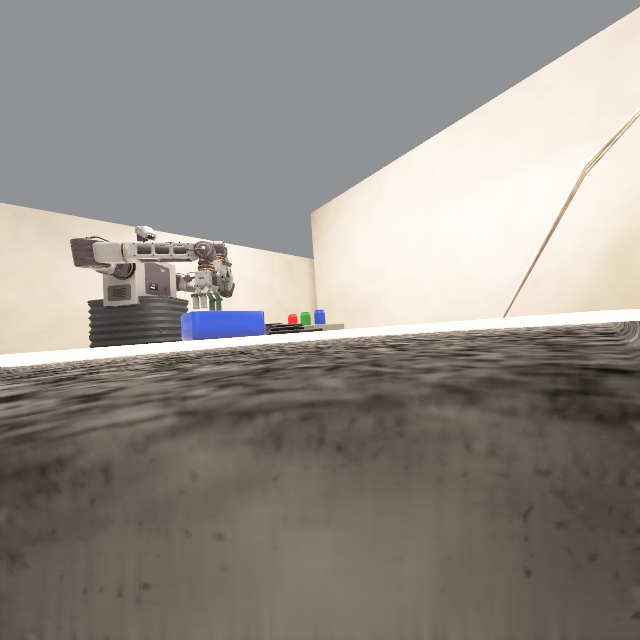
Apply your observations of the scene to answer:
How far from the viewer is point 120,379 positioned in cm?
30.3

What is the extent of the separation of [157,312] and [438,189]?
2477 mm

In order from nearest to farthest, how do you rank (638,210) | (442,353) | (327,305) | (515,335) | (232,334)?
(442,353) < (515,335) < (232,334) < (638,210) < (327,305)

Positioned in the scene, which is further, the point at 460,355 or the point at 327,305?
the point at 327,305

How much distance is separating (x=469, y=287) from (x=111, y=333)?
2539 mm

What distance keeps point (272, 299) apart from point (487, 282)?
2.297m

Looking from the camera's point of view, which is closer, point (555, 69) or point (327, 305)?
point (555, 69)

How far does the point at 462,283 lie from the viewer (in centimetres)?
217.8

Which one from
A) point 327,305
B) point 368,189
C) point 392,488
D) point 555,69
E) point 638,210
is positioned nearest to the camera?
point 392,488

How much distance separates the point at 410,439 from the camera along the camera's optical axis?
8.9cm

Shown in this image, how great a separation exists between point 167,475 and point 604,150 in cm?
207.5

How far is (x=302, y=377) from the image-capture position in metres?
0.227

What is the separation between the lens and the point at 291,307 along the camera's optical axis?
11.158 feet

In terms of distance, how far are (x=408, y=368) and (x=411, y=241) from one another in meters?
2.572

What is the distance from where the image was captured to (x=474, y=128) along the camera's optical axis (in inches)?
81.92

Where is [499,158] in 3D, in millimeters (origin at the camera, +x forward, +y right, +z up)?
(1959, 1404, 1264)

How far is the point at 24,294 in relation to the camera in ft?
5.989

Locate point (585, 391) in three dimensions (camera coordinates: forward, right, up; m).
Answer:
(0.128, 0.136, -0.037)

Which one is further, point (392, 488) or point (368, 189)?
point (368, 189)

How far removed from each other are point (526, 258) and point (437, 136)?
138.8 cm

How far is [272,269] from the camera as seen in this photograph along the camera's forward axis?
10.662 feet

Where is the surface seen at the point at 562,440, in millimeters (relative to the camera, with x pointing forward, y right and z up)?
(80, 78, -39)

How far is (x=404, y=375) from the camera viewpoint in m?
0.202
